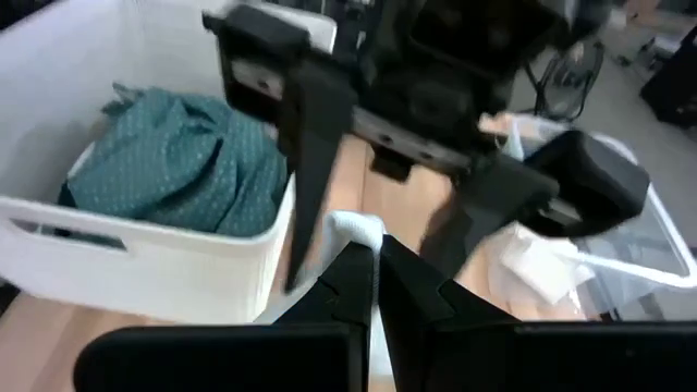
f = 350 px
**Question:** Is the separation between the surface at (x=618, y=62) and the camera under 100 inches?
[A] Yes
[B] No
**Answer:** B

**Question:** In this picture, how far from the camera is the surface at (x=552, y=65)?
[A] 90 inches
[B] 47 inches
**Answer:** A

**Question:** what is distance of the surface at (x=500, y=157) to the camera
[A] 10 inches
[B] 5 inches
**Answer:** B

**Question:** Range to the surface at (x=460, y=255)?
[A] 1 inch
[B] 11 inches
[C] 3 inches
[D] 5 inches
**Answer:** D

